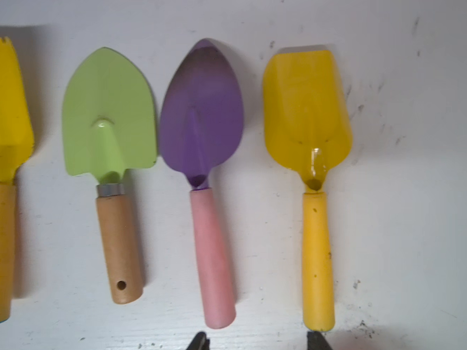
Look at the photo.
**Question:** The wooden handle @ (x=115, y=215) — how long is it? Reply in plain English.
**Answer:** My estimate is 7.8 centimeters.

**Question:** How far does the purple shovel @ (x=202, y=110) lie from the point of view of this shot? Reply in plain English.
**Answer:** Depth: 17.0 centimeters.

